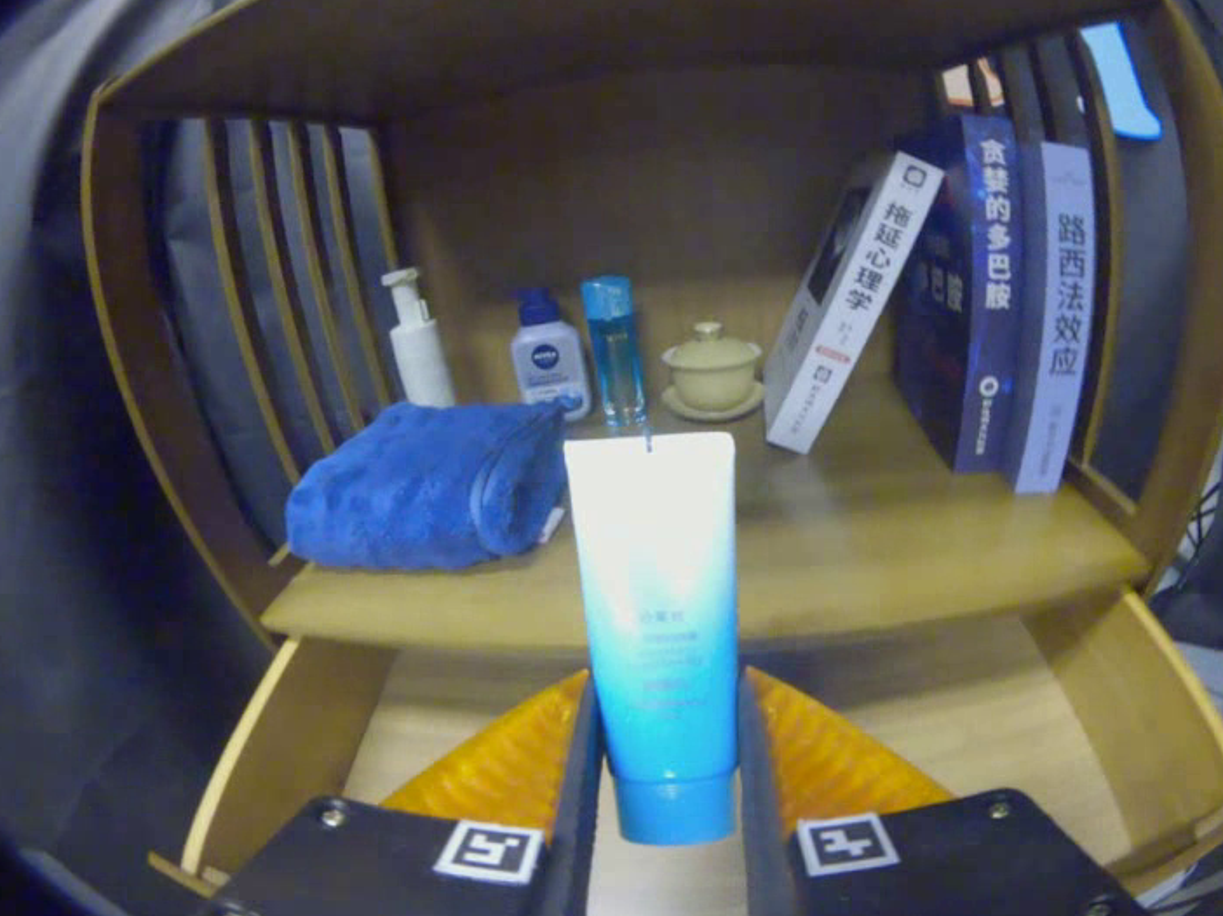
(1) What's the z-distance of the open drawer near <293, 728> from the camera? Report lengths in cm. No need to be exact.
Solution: about 25 centimeters
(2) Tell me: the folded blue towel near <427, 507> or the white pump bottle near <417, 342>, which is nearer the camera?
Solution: the folded blue towel
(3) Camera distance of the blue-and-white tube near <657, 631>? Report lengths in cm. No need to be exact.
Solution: about 12 centimeters
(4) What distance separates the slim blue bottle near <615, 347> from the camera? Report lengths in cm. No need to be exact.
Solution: about 45 centimeters
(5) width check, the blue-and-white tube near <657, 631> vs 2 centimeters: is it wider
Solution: yes
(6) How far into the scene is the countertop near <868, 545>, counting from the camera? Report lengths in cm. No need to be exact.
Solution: about 30 centimeters
